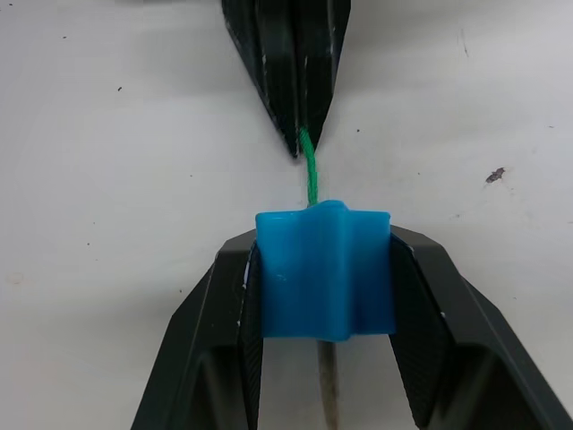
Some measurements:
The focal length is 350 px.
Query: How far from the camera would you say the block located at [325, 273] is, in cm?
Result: Somewhere near 7.6 centimeters.
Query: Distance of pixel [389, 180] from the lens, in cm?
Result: 10.9 centimeters or so.
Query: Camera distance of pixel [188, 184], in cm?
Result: Depth: 10.7 centimeters.
